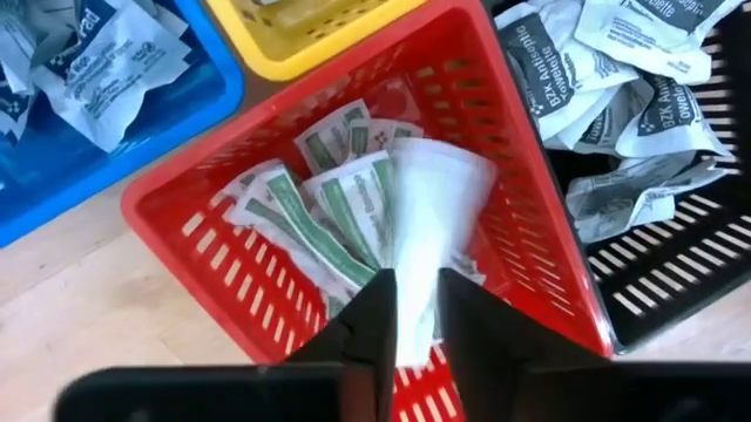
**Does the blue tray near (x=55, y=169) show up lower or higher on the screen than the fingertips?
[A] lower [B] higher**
B

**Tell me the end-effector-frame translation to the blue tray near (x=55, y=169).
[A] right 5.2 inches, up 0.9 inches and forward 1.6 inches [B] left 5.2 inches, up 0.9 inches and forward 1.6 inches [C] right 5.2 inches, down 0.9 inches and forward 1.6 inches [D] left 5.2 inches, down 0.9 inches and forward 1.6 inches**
B

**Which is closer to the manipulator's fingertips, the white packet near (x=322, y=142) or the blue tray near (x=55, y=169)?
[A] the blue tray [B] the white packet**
B

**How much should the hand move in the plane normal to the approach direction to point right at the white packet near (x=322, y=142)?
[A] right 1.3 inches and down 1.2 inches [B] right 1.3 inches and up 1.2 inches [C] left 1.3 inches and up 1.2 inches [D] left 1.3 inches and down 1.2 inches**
C

